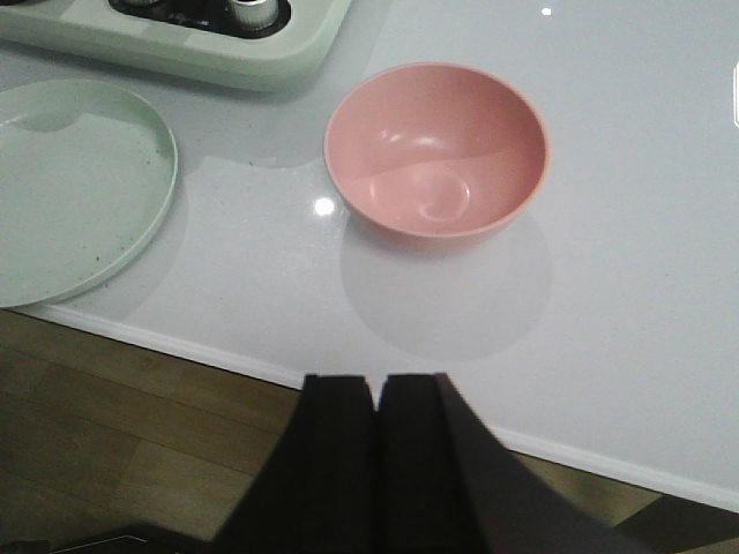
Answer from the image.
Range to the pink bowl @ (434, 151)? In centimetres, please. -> Approximately 39cm.
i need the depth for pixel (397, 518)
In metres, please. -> Roughly 0.07m from the viewpoint.
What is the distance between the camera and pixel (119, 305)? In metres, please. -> It's 0.36m away.
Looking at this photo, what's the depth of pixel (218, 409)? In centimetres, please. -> Around 113cm.
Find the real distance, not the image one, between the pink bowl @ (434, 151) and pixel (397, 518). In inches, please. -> That's roughly 13in.
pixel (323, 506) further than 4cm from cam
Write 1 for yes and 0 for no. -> 1
